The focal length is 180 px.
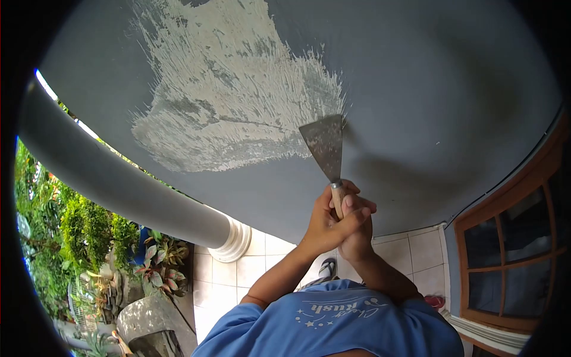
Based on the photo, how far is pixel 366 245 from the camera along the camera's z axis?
0.824ft

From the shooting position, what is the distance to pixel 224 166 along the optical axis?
0.332 m

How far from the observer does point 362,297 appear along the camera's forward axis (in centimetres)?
26.5

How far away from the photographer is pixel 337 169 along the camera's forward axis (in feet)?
0.824

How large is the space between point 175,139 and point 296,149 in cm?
20.3

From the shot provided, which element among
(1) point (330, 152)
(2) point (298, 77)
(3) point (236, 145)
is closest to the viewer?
(2) point (298, 77)

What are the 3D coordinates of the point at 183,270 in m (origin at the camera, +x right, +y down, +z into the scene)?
(-1.184, 0.946, 1.530)

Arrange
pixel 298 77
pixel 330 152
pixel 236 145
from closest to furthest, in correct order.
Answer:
pixel 298 77
pixel 330 152
pixel 236 145

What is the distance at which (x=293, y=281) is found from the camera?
1.036 feet

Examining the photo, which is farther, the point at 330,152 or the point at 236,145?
the point at 236,145

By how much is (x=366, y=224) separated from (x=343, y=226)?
38mm

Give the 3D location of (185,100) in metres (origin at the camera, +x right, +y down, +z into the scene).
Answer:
(-0.135, -0.102, 0.182)

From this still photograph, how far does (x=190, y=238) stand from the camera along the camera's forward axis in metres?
1.344

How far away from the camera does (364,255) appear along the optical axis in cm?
25.3

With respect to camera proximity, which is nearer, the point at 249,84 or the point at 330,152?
the point at 249,84

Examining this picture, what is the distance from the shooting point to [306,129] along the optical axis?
0.218m

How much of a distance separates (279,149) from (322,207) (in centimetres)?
11.4

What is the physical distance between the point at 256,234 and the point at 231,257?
0.323m

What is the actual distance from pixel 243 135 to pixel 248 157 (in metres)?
0.059

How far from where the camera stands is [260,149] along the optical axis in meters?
0.289

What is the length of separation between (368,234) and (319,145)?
0.490 ft

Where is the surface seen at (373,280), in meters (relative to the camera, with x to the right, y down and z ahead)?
(0.150, 0.184, 0.284)

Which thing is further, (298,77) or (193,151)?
(193,151)
